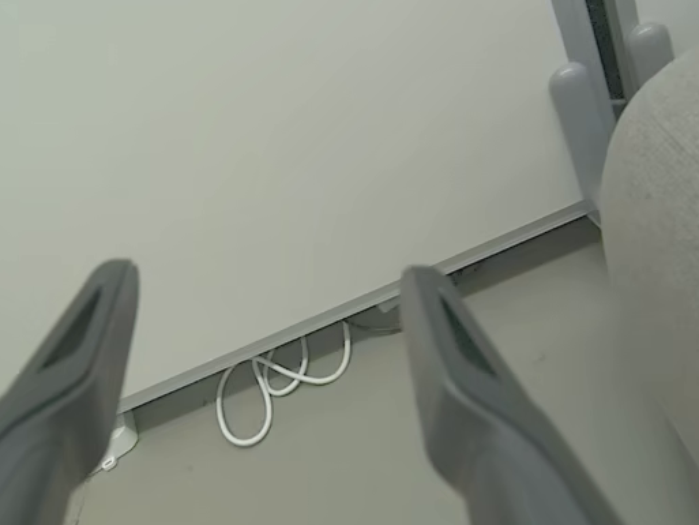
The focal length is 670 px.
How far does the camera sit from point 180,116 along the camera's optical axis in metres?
0.641

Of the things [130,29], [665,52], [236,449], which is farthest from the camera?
[236,449]

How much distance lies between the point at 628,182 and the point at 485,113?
29.8 cm

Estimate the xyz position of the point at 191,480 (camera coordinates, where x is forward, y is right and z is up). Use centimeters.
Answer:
(78.9, -19.1, -26.2)

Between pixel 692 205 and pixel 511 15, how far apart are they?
1.164ft

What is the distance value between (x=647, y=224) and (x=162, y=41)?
43.9 centimetres

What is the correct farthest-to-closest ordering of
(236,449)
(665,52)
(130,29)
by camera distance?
(236,449), (665,52), (130,29)

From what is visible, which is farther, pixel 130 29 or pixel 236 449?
pixel 236 449

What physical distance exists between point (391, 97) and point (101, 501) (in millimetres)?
607

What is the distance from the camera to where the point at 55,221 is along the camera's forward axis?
0.682 meters

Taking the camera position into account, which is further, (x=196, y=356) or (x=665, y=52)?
(x=196, y=356)

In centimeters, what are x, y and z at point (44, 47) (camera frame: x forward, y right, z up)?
(58.5, -28.3, 20.0)

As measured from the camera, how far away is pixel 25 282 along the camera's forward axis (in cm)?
71.9

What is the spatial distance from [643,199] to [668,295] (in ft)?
0.183

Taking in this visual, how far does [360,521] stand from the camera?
2.171 ft

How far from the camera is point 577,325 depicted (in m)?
0.744

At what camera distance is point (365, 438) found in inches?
29.05

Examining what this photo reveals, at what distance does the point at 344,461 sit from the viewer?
0.725m

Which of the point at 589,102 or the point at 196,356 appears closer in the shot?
the point at 589,102

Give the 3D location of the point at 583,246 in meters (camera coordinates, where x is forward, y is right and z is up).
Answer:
(0.830, 0.277, 0.020)

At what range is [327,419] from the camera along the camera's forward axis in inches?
30.73

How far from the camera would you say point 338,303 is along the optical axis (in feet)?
2.616

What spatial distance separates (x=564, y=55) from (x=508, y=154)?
111mm
